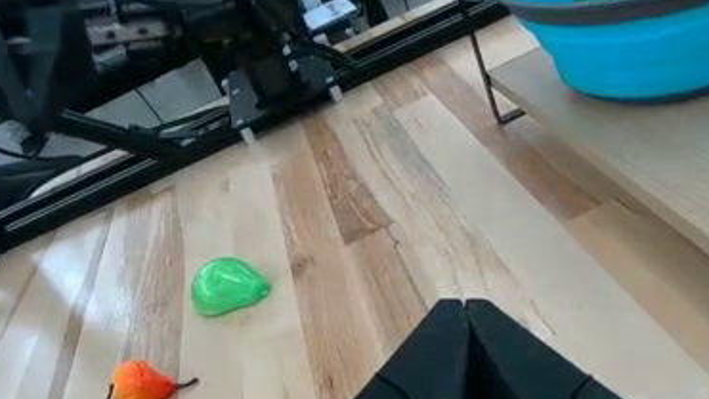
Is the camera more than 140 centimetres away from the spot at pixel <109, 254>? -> No.
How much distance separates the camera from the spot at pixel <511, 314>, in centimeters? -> 33.7 centimetres.
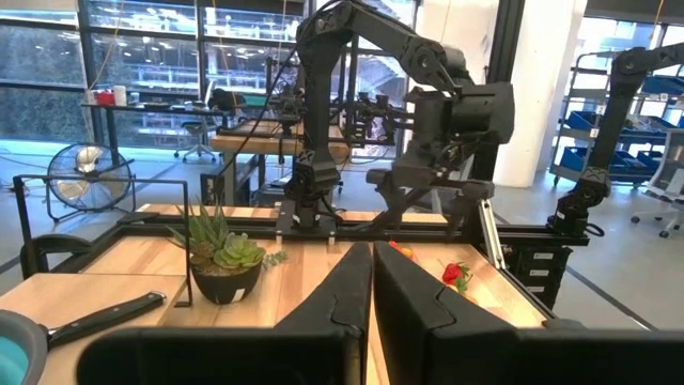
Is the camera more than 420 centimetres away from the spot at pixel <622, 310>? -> No.
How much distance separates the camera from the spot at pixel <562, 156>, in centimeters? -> 389.8 centimetres.
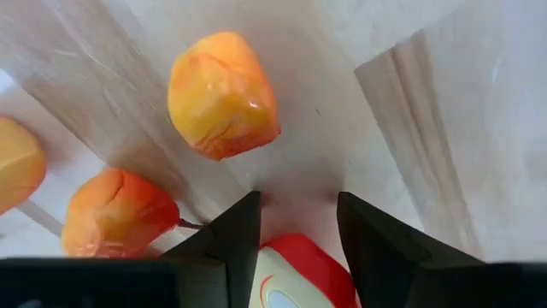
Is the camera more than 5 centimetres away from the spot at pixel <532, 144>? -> Yes.
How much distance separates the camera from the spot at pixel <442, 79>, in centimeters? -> 9.0 centimetres.
